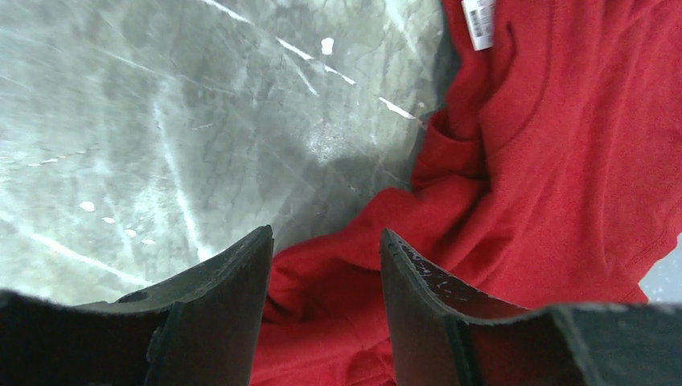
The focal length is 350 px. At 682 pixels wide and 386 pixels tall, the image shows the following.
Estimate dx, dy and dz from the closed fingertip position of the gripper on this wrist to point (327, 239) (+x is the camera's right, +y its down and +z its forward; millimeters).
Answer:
(0, 6, 32)

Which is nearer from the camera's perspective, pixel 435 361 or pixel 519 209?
pixel 435 361

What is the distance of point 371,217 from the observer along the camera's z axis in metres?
0.177

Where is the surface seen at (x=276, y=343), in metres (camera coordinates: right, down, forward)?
(-0.032, 0.075, 0.175)

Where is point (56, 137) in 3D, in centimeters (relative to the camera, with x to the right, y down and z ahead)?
(-11.3, -2.3, 13.7)

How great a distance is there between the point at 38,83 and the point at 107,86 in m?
0.022

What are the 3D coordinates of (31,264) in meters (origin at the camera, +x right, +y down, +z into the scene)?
(-0.136, 0.031, 0.151)

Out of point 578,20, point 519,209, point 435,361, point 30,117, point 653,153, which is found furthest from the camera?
point 653,153

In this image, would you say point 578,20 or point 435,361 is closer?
point 435,361

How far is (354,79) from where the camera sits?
6.69 inches

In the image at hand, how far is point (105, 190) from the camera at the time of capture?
15.0cm

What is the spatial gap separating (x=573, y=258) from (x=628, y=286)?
7.4cm

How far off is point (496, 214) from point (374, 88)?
8.6 centimetres

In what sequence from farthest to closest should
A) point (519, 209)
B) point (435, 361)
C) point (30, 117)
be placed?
1. point (519, 209)
2. point (30, 117)
3. point (435, 361)

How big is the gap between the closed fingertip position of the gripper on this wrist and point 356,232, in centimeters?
3.2

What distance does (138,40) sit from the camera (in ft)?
0.440

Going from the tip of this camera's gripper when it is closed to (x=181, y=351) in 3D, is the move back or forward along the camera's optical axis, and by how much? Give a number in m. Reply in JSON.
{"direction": "back", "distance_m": 0.084}

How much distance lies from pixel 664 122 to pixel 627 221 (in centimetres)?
8.4

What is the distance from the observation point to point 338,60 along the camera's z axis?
164 millimetres

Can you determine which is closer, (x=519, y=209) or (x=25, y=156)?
(x=25, y=156)

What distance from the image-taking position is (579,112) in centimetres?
16.6

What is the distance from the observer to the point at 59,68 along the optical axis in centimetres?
12.9

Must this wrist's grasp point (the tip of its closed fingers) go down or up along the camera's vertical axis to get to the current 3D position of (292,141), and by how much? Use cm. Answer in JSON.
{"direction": "up", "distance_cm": 4.4}

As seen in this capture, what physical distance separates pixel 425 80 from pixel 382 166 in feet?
0.167

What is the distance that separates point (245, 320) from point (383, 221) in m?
0.089

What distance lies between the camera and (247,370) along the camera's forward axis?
112mm

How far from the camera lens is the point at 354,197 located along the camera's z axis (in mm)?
195
